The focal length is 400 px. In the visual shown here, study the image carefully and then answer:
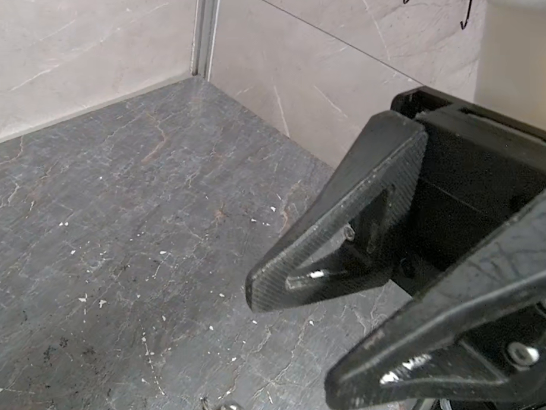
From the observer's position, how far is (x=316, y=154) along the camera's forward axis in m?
0.894

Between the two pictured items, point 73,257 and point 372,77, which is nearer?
point 73,257

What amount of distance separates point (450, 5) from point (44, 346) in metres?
0.705

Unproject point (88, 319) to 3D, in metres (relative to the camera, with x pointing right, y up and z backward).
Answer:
(-0.228, -0.131, -0.457)

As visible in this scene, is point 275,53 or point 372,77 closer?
point 372,77

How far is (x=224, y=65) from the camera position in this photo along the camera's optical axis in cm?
95.4

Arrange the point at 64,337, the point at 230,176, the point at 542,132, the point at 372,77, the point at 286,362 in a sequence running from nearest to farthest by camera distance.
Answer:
the point at 542,132
the point at 64,337
the point at 286,362
the point at 230,176
the point at 372,77

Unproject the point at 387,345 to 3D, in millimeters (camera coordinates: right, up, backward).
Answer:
(27, -32, -98)

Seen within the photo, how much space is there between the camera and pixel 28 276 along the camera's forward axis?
0.476m

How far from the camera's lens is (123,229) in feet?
1.869

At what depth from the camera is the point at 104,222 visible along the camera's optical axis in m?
0.567

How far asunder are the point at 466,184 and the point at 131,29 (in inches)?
30.73

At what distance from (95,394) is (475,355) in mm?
401

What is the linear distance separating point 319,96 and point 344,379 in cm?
78.1

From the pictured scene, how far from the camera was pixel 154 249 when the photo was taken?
1.833 feet

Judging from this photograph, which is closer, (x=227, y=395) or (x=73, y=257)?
(x=227, y=395)

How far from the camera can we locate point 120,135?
718mm

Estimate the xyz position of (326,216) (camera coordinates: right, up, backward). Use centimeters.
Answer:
(1.6, -0.4, -12.8)

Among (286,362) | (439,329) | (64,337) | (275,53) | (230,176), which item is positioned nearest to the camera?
(439,329)

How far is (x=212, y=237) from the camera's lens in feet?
1.975

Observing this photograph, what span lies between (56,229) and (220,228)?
0.787 ft

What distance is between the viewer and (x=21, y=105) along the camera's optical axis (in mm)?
659

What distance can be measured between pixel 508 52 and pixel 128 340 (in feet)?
1.461
